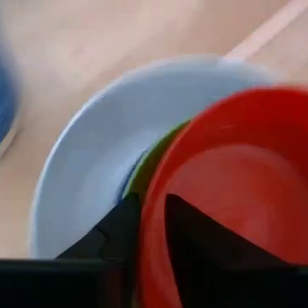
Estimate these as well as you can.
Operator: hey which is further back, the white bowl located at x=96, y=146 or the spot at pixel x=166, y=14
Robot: spot at pixel x=166, y=14
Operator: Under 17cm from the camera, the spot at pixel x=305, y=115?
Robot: yes
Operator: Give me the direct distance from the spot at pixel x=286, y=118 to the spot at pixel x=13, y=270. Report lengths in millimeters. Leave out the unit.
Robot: 124
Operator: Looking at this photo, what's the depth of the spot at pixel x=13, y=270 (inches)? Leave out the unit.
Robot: 1.3
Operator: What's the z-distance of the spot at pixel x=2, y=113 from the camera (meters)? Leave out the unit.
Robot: 0.131
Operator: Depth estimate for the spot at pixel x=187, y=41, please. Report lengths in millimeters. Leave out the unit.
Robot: 210
